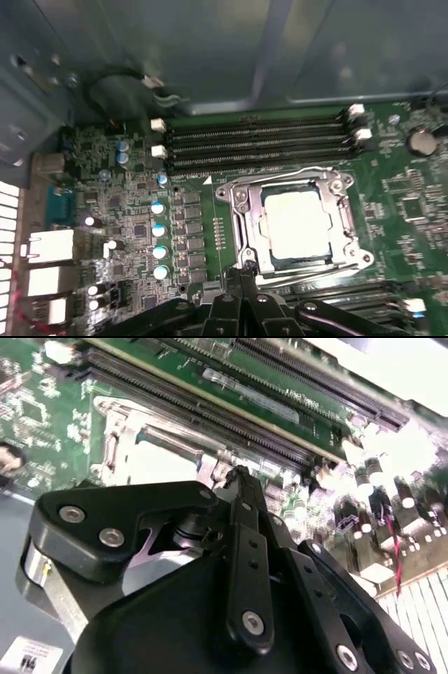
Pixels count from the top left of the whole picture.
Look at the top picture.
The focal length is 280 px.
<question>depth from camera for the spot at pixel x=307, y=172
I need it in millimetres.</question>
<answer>approx. 205 mm</answer>
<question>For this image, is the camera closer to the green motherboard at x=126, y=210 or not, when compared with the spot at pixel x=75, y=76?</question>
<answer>no</answer>
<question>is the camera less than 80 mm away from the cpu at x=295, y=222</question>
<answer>no</answer>
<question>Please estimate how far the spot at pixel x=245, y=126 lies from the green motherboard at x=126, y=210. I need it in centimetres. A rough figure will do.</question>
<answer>approx. 11 cm</answer>
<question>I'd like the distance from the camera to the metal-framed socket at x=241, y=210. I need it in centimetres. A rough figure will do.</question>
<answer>approx. 19 cm</answer>
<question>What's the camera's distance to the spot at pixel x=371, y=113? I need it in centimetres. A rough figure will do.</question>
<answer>approx. 23 cm</answer>
